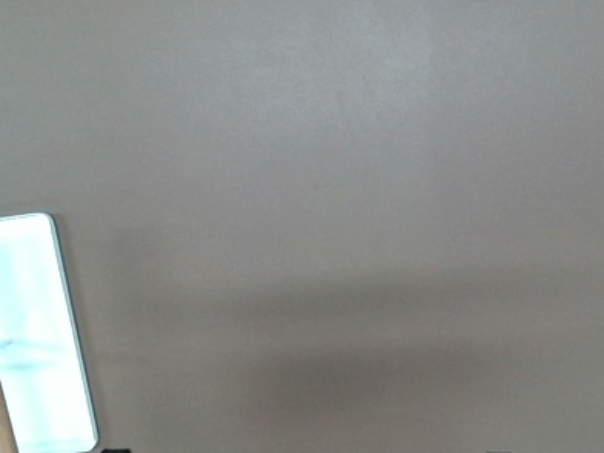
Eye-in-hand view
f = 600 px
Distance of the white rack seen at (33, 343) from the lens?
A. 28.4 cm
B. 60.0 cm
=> B
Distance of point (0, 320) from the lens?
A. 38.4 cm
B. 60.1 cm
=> B
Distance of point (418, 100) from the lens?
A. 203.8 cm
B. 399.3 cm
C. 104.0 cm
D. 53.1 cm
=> D
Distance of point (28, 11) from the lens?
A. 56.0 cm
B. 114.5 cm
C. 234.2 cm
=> A
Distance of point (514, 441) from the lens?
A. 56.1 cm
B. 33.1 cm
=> A
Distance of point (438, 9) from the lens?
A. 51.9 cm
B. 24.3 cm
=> A
